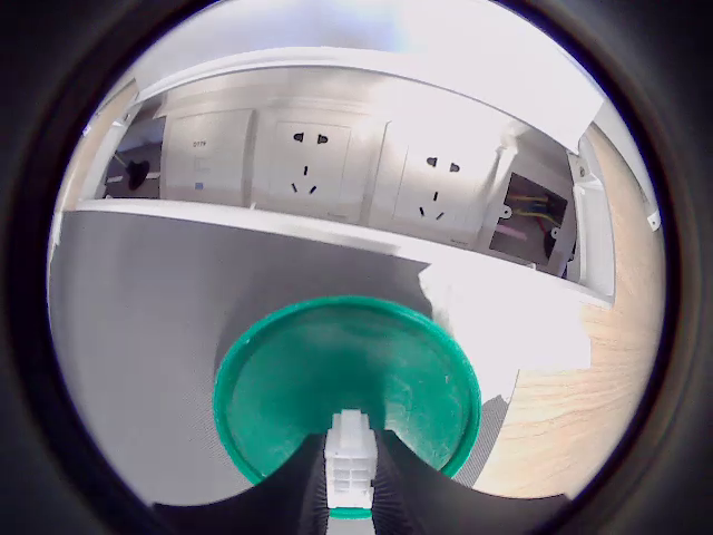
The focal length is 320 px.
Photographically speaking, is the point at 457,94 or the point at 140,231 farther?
the point at 457,94

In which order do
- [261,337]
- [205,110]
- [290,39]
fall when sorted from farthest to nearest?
[205,110]
[290,39]
[261,337]

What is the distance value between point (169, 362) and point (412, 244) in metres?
0.092

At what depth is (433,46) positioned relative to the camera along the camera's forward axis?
10.0 cm

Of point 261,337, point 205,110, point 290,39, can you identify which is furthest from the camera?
point 205,110

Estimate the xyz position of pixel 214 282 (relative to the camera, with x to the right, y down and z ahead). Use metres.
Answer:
(-0.045, 0.002, 0.089)

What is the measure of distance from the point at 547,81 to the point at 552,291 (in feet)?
0.362

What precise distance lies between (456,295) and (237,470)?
0.100 meters

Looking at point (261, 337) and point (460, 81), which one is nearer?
point (261, 337)

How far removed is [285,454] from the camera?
3.25 inches

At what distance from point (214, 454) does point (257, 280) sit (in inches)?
2.75

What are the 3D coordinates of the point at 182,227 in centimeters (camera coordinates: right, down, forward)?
(-6.1, -1.7, 9.1)

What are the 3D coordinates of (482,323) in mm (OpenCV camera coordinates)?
(39, 15, 93)

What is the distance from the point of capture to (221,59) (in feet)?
0.378

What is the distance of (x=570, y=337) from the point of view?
0.095m

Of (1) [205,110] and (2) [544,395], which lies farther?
(1) [205,110]

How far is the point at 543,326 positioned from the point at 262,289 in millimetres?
97

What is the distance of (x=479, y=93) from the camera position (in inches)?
4.80

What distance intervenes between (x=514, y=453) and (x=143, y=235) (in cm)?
17.2

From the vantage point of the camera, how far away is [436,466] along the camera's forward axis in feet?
0.275

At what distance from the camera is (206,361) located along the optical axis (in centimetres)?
8.6

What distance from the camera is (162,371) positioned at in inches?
3.32

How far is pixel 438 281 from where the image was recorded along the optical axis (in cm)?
9.2
